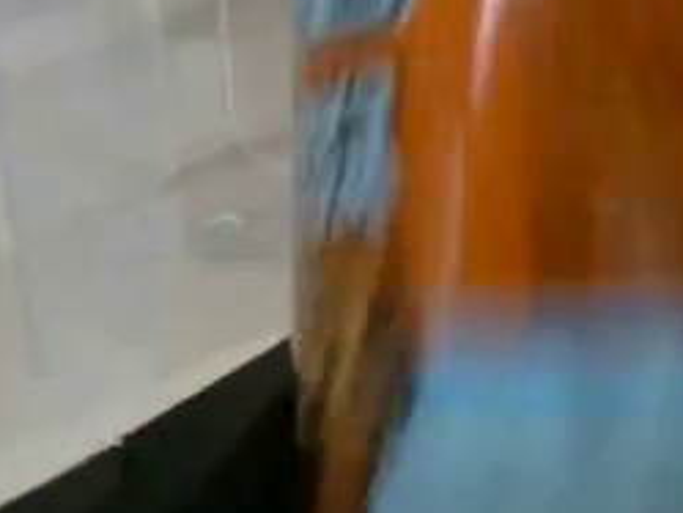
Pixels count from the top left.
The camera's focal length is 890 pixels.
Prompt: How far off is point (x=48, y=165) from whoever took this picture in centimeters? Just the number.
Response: 21

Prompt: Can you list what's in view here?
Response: blurry orange and blue object, black surface, whitish background

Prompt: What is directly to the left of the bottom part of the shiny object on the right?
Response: a black area

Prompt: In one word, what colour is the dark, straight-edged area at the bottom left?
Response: black

